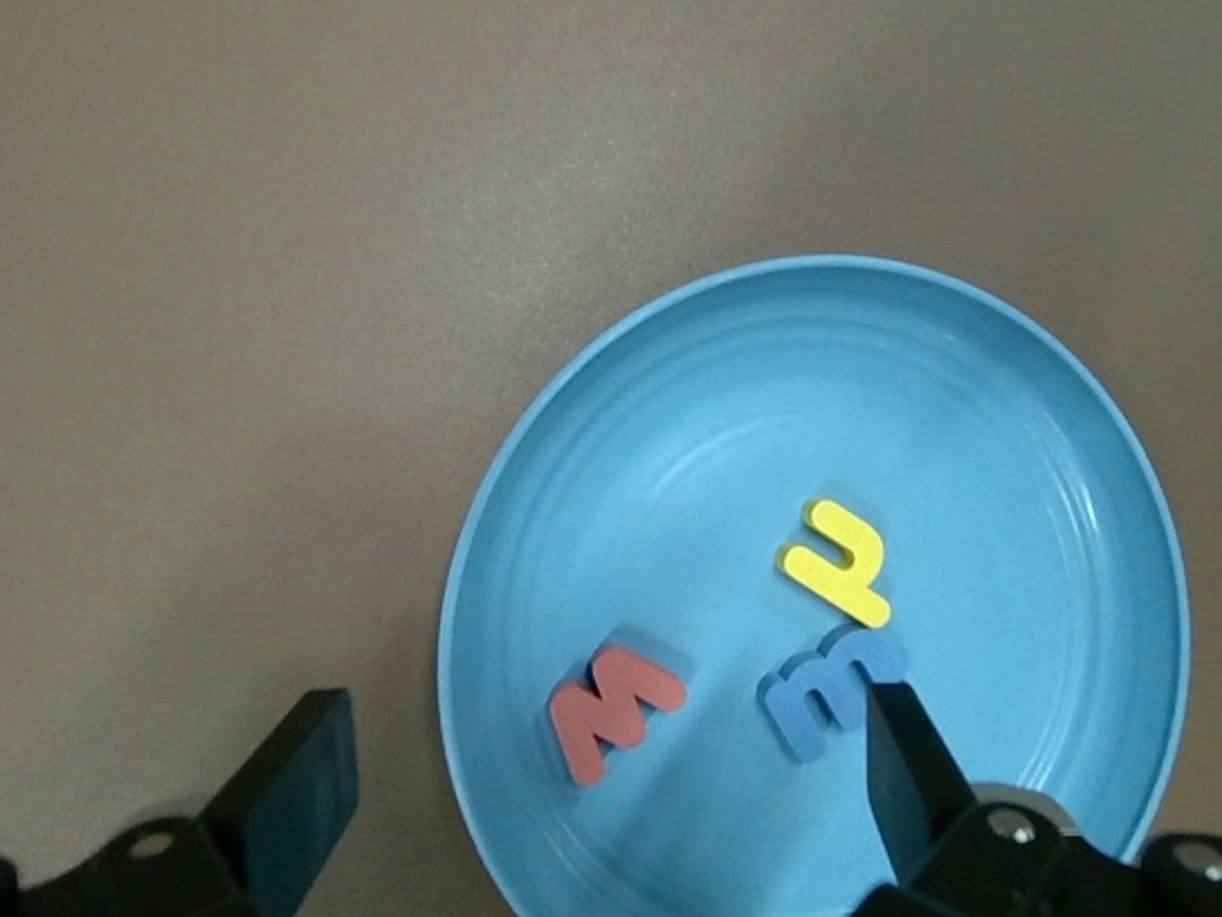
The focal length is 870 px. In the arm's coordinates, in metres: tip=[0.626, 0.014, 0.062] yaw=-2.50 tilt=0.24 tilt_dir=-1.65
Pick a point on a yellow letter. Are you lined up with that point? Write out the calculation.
Yellow letter: at (850, 567)
Going straight down, the gripper lands at: (588, 625)
Offset right in the image ≈ 0.070 m
Offset up in the image ≈ 0.014 m
Image right, in the arm's axes = (cos(yaw), sin(yaw)) = (cos(-2.50), sin(-2.50)) = (-0.801, -0.598)
Image up, in the arm's axes = (-sin(yaw), cos(yaw)) = (0.598, -0.801)
Move = offset right × image right + offset up × image up = 0.070 × (-0.801, -0.598) + 0.014 × (0.598, -0.801) = (-0.048, -0.053) m
Goal = tip + move = (0.626, 0.014) + (-0.048, -0.053) = (0.578, -0.039) m
Length of the move = √((-0.048)² + (-0.053)²) = 0.072 m
Lined up (within 0.02 m)? 0.072 ≥ 0.02, so no
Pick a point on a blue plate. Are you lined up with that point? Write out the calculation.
Blue plate: at (1000, 423)
Going straight down, the gripper lands at: (588, 625)
Offset right in the image ≈ 0.116 m
Offset up in the image ≈ 0.052 m
Image right, in the arm's axes = (cos(yaw), sin(yaw)) = (cos(-2.50), sin(-2.50)) = (-0.801, -0.598)
Image up, in the arm's axes = (-sin(yaw), cos(yaw)) = (0.598, -0.801)
Move = offset right × image right + offset up × image up = 0.116 × (-0.801, -0.598) + 0.052 × (0.598, -0.801) = (-0.062, -0.111) m
Goal = tip + move = (0.626, 0.014) + (-0.062, -0.111) = (0.564, -0.097) m
Length of the move = √((-0.062)² + (-0.111)²) = 0.127 m
Lined up (within 0.02 m)? 0.127 ≥ 0.02, so no
